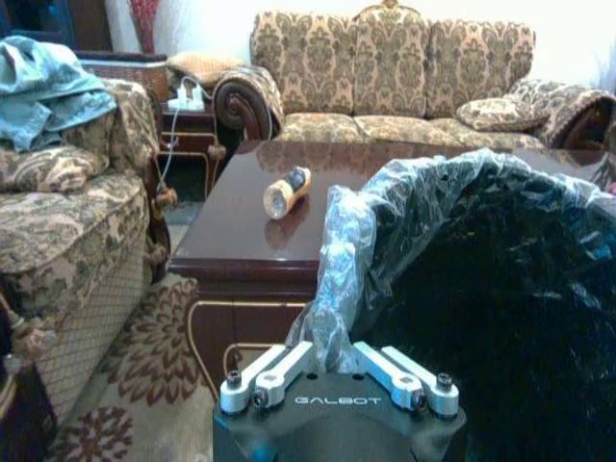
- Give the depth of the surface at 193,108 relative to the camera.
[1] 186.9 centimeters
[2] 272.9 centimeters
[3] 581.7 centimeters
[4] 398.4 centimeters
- [1]
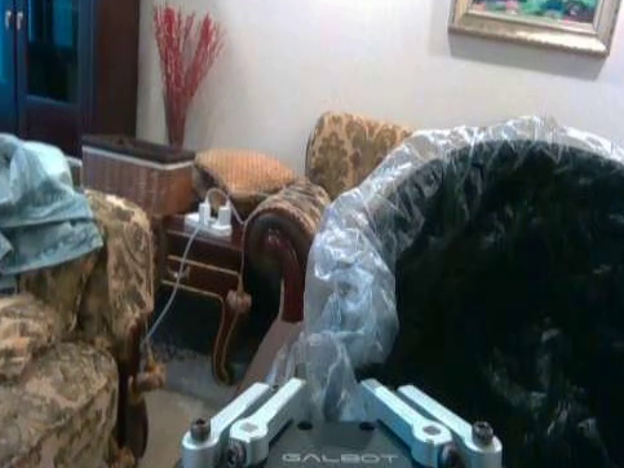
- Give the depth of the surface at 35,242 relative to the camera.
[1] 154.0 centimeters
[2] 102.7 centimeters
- [2]
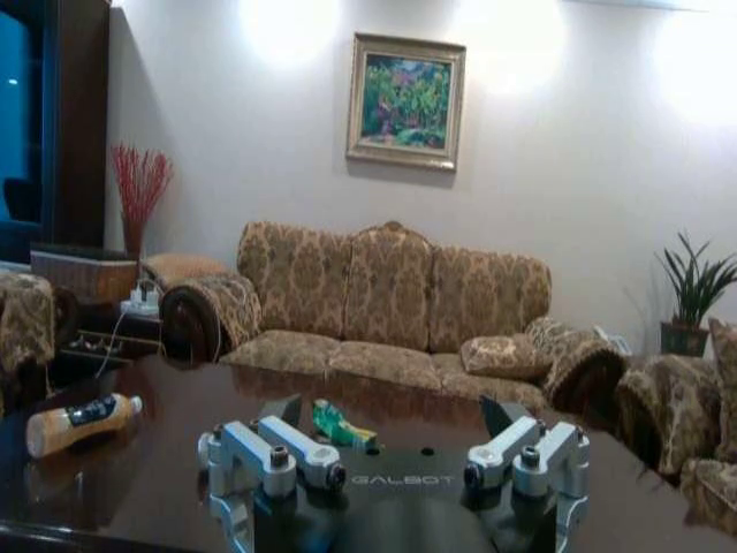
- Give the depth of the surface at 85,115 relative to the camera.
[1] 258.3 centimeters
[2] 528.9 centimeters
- [1]
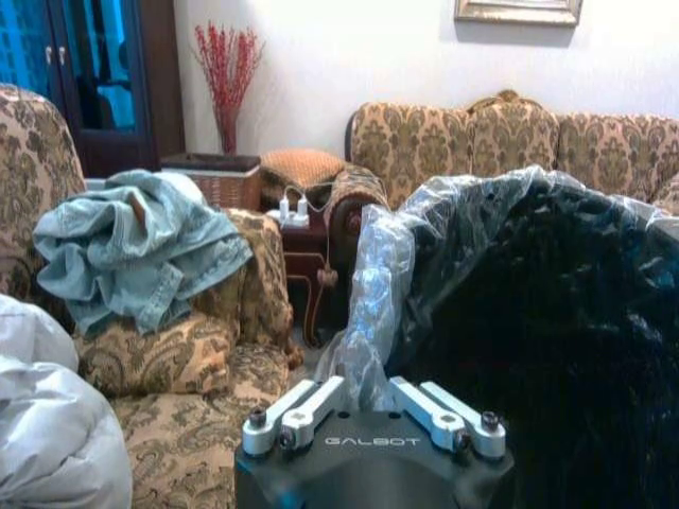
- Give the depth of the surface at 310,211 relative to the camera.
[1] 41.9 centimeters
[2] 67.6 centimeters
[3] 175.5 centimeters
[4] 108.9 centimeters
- [3]
